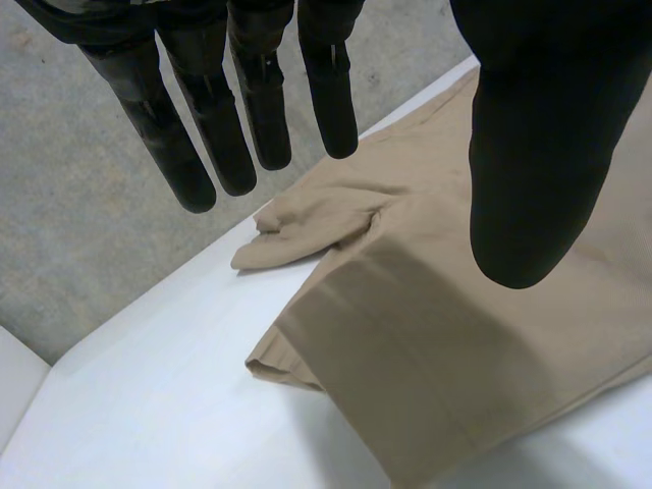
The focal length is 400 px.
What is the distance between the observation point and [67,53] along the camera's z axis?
60.2 cm

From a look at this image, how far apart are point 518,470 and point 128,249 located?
693 mm

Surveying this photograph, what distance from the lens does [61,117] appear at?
2.029ft

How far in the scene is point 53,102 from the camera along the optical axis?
0.610 metres

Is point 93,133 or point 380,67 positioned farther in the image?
point 380,67

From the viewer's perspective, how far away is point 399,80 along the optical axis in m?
0.797

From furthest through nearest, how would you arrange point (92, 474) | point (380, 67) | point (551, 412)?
point (380, 67)
point (92, 474)
point (551, 412)

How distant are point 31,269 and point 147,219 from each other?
0.651 ft

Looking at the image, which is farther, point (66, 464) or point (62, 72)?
point (62, 72)

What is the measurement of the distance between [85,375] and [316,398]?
0.429 meters

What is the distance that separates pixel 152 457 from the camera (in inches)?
11.27

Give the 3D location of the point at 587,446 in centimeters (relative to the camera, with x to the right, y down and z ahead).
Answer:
(9.5, 7.2, 14.4)

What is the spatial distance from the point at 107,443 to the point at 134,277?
417 millimetres

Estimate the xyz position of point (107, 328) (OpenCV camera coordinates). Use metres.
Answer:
(-0.363, 0.134, 0.657)

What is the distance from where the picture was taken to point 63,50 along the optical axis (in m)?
0.600

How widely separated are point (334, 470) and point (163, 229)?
0.608m

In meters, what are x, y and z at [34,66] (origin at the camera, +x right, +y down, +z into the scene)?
(-0.437, -0.271, 0.592)

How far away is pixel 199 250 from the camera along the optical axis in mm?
736

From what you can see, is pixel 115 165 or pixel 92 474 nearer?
pixel 92 474

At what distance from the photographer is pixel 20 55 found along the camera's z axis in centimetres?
58.4

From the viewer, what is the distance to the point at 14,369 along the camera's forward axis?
0.602 metres

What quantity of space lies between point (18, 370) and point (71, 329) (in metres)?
0.102

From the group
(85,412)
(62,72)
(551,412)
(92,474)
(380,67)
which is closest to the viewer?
(551,412)
